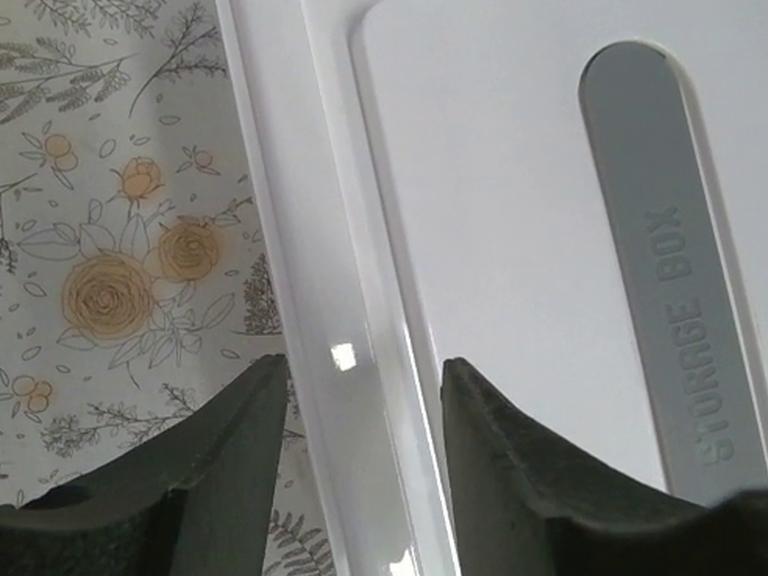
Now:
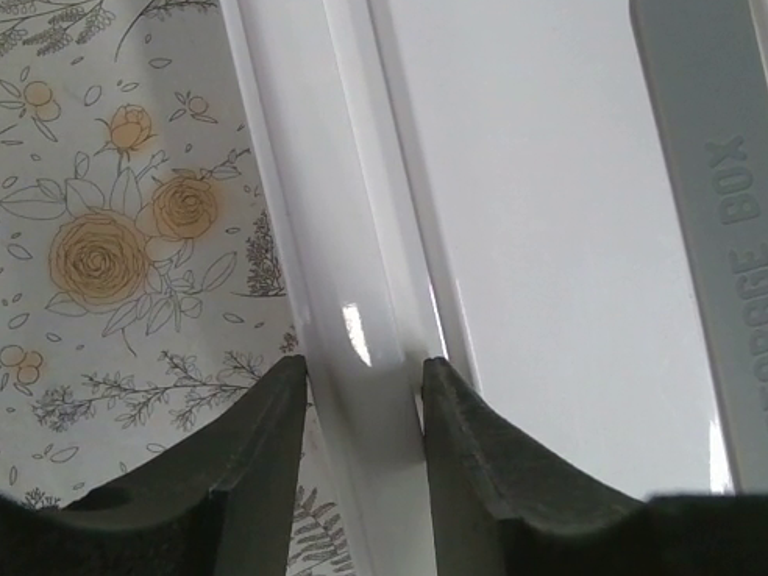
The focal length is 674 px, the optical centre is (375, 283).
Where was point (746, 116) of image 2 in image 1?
[678, 188]
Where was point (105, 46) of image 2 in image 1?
[120, 103]
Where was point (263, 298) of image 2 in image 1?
[257, 336]
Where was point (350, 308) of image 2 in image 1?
[337, 347]
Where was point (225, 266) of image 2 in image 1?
[224, 305]
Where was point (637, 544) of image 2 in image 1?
on the gripper
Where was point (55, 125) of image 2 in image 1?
[72, 175]
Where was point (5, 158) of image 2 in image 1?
[25, 203]
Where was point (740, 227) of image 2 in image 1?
[673, 282]
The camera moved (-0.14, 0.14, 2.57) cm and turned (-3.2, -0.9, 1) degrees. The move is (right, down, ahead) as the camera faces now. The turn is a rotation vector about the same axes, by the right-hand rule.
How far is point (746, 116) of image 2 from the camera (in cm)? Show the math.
Same point in image 1: (678, 188)
Lens distortion: small
Without the rotation = (678, 188) rotated by (3.2, 0.9, -1) degrees = (692, 143)
Parallax in x = 692 - 746 = -54 px
Pixels from centre = 692 - 375 = 317 px
Depth = (focal length * move right - pixels from centre * move ahead) / parallax = (674 * (-0.14) - 317 * 2.57) / (-54) = (-94.36 - 814.69) / (-54) = -909.05 / (-54) = 16.8 cm
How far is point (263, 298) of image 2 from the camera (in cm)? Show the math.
Same point in image 1: (257, 336)
Lens distortion: small
Without the rotation = (257, 336) rotated by (3.2, 0.9, -1) degrees = (269, 300)
Parallax in x = 269 - 263 = 6 px, too small to triangulate
Estimated depth ≈ 28.9 cm
